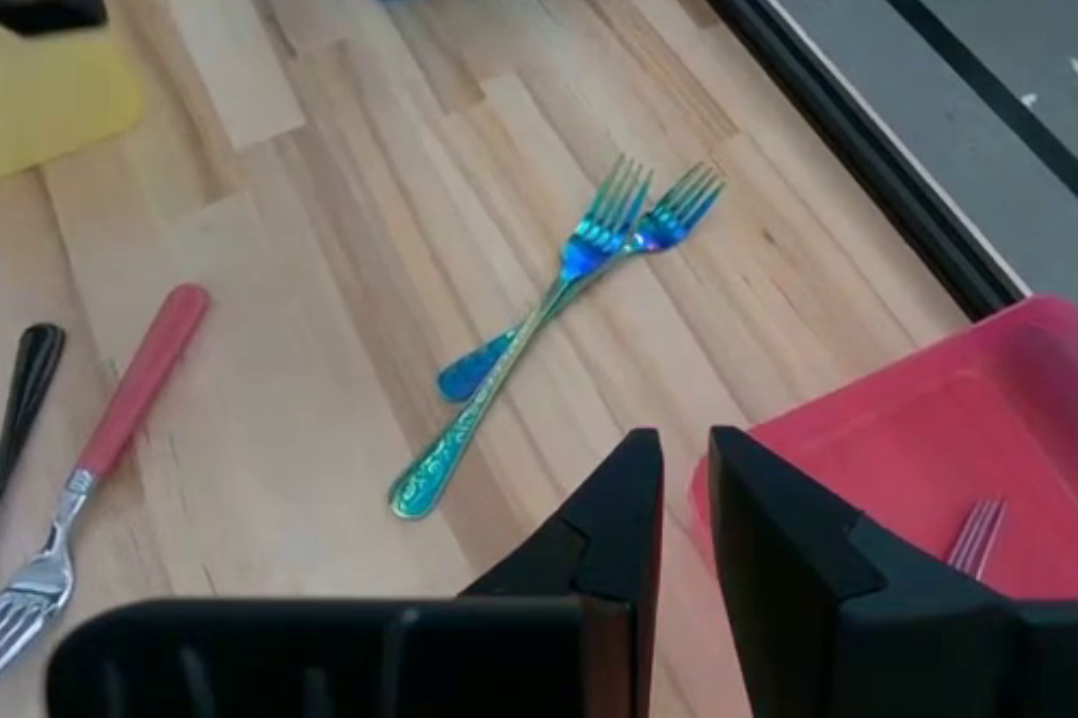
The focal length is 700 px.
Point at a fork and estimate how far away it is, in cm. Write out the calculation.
Position in the image: (594, 243)
Edges: (402, 518), (642, 171)
Span in the image = sqrt((642 - 402)^2 + (518 - 171)^2) = 422 px
Real span ≈ 21.7 cm
Distance = focal length * real span / span in the image = 700 * 21.7 / 422 = 36.0 cm
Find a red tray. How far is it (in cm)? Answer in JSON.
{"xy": [1016, 416], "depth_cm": 33.9}
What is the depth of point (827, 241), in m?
0.377
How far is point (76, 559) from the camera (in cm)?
29.7
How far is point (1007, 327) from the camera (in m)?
0.303
